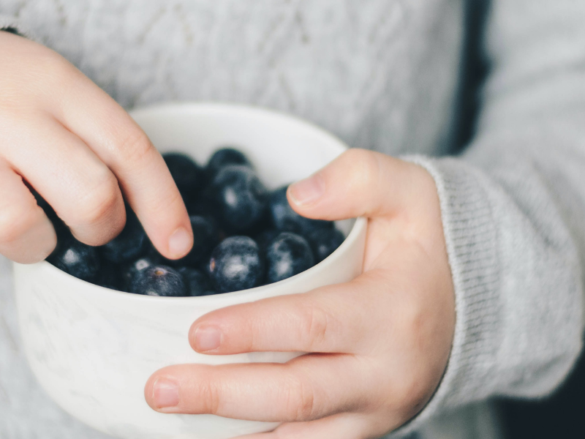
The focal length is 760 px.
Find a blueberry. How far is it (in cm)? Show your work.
Location: (237, 199)
Edge pixels: (232, 166), (243, 232)
Size in pixels = √((243 - 232)² + (232 - 166)²) = 67 px
True size ≈ 1.8 cm
Distance from the camera = focal length · true size / size in pixels = 760 · 1.8 / 67 = 20.4 cm
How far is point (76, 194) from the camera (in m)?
0.16
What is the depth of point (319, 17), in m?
0.26
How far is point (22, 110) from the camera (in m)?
0.17
